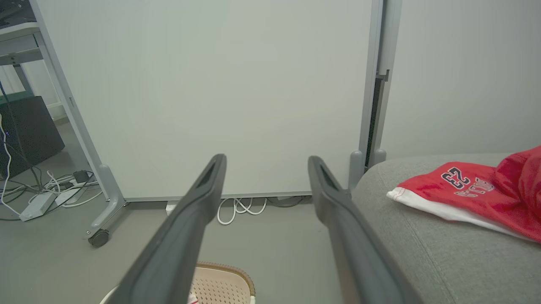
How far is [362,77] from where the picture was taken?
1.972ft

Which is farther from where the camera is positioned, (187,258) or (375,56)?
(375,56)

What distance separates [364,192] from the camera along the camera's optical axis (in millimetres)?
431

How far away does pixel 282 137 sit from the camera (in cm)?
69.8

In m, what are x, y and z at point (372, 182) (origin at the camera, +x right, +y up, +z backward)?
(0.213, -0.065, -0.422)

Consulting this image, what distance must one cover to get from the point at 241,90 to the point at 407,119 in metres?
0.537

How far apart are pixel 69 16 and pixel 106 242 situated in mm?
755

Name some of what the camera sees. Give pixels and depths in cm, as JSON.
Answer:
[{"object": "seat", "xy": [422, 249], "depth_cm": 25.6}]

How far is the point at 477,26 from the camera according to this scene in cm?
51.5

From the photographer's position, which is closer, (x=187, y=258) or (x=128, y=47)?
(x=187, y=258)

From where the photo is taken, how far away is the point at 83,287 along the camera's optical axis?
23.22 inches

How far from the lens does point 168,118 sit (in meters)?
0.688

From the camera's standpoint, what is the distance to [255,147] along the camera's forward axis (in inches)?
28.30

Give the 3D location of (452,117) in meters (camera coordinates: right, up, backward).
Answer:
(0.584, 0.106, -0.633)

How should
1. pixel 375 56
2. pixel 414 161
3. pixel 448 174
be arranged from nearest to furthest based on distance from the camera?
pixel 448 174, pixel 414 161, pixel 375 56

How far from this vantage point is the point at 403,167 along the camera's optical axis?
40.9 cm

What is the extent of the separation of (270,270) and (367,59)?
67.3 cm

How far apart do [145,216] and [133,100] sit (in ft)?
1.613
